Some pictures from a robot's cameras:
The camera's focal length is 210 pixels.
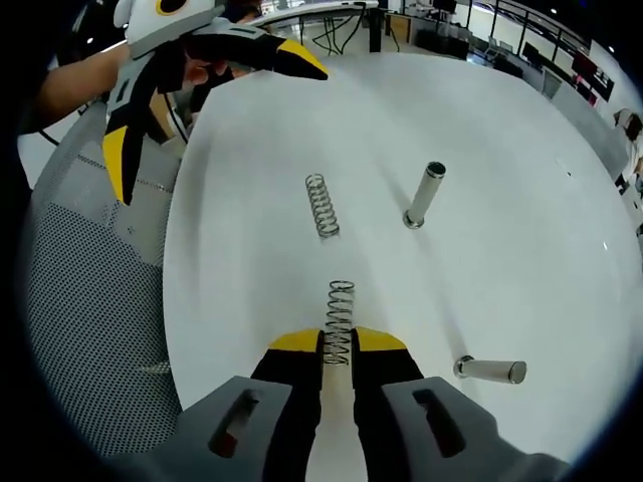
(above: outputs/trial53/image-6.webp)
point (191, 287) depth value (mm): 139
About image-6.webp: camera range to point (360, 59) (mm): 350
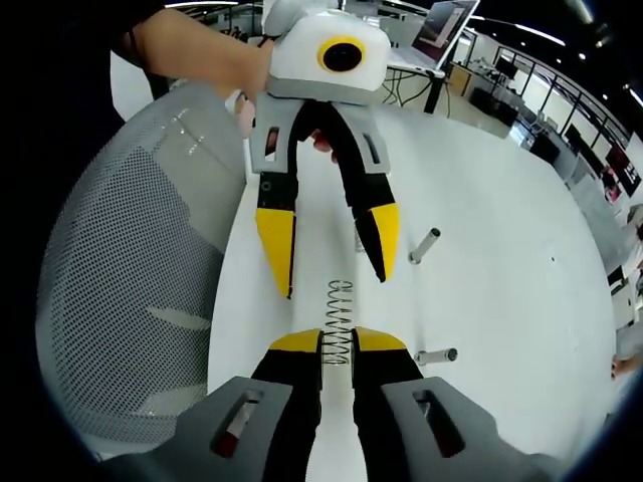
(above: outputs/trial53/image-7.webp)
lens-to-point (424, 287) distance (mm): 219
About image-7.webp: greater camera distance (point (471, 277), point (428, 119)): point (428, 119)
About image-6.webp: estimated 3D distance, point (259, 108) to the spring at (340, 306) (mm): 281
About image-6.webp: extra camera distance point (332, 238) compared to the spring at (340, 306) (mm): 22
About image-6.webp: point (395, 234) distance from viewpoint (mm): 149
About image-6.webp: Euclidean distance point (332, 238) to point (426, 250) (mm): 68
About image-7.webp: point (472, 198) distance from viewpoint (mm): 314
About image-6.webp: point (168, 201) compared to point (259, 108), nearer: point (168, 201)
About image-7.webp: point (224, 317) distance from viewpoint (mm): 186
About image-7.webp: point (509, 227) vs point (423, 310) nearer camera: point (423, 310)
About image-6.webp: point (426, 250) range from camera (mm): 141
